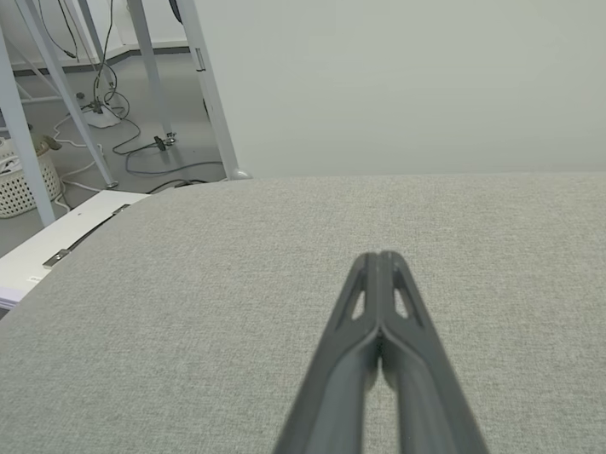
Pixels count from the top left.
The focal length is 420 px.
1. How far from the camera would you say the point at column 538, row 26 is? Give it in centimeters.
About 52 centimeters
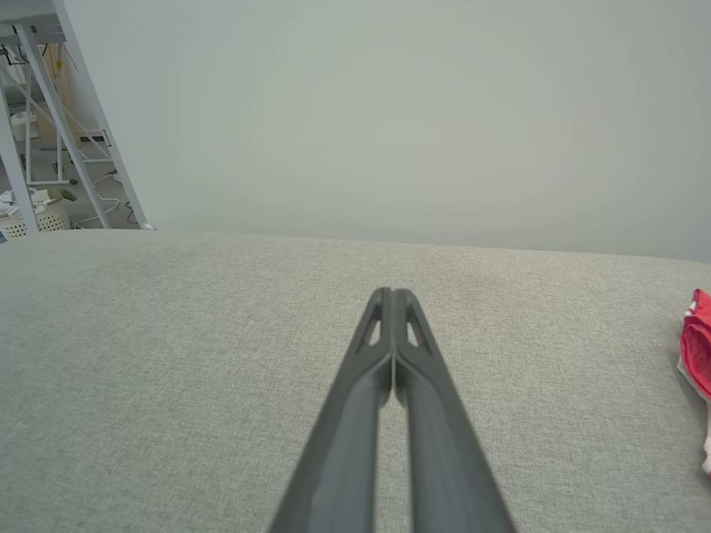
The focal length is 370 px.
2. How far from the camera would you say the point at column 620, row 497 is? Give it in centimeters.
About 19 centimeters
